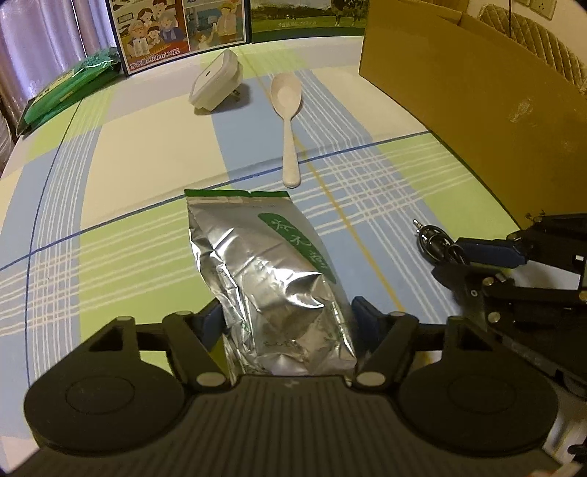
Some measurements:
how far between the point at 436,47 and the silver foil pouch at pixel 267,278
271 mm

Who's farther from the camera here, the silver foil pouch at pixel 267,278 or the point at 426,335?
the silver foil pouch at pixel 267,278

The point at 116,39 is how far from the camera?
279 mm

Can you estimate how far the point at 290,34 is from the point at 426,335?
513 mm

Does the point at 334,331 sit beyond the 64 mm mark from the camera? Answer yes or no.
yes

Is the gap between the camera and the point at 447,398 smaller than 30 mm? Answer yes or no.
no

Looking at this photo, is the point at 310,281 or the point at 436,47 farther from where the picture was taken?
the point at 436,47

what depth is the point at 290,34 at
402 mm

